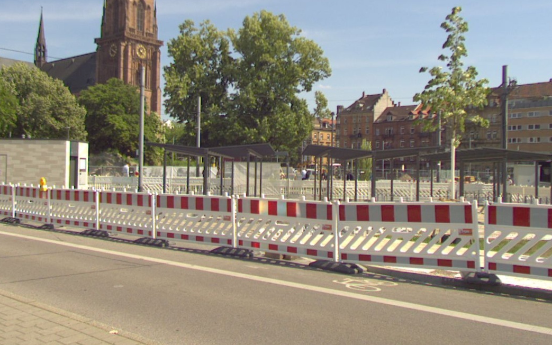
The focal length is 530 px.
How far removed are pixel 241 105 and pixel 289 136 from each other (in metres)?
6.55

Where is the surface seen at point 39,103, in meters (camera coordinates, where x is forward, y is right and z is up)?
(69.39, -32.30, 9.14)

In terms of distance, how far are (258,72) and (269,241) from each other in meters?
54.8

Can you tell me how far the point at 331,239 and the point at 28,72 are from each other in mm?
72206

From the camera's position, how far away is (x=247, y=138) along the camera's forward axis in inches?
2326

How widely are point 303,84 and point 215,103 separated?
35.9ft

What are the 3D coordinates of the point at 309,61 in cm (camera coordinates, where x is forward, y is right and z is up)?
(6633, 414, 1354)

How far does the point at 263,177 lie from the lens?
28.4 m

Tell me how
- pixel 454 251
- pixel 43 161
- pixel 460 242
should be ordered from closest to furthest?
pixel 454 251
pixel 460 242
pixel 43 161

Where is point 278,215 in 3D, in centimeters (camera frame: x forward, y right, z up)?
(933, 4, -73)

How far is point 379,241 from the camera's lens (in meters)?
12.9

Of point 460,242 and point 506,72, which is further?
point 506,72

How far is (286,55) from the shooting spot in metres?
63.9

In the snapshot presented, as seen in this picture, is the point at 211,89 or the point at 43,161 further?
the point at 211,89

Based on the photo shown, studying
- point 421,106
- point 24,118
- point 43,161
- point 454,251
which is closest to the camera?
point 454,251

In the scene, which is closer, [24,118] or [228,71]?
[228,71]

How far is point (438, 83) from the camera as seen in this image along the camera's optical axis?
45.6 feet

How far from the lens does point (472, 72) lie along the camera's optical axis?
538 inches

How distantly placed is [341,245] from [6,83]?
7567 centimetres

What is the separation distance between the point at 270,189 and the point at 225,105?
108ft

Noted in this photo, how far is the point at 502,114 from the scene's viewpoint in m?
28.4

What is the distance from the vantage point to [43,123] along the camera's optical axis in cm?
7103

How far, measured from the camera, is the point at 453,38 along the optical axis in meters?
14.0
